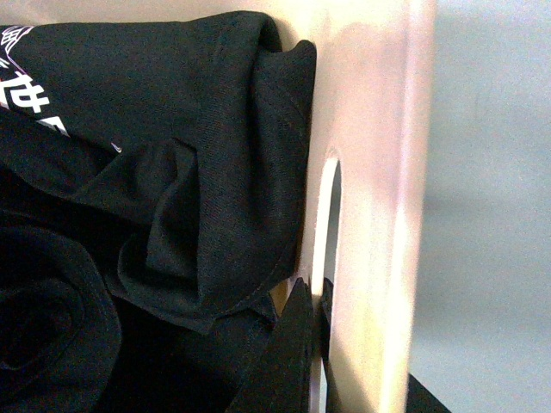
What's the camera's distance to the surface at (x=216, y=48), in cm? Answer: 13.3 cm
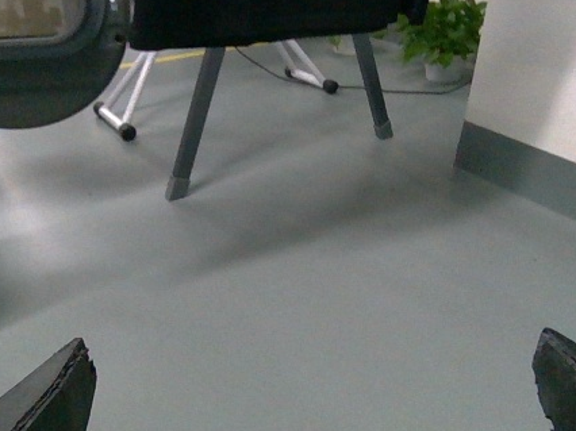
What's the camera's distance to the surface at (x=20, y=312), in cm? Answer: 89.4 cm
